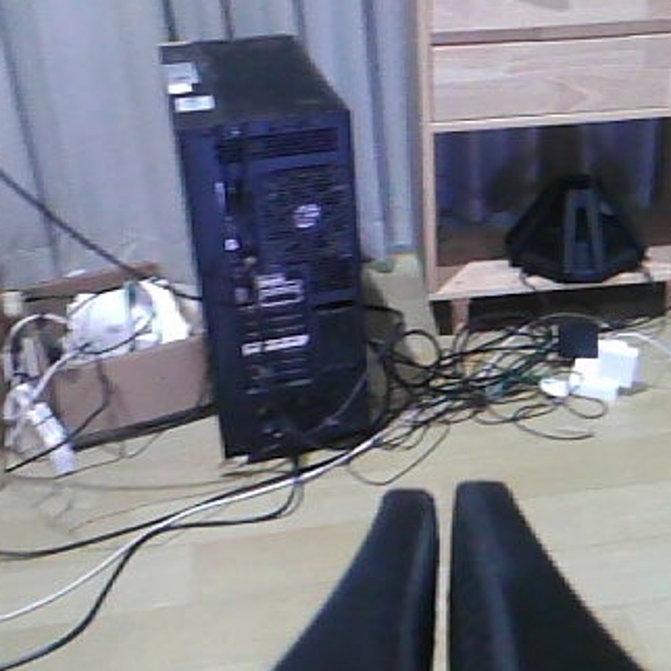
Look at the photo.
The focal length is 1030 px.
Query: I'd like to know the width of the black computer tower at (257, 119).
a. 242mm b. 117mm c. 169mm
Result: a
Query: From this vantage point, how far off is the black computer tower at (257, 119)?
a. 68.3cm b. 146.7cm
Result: b
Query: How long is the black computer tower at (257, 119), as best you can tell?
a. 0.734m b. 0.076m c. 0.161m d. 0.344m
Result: a
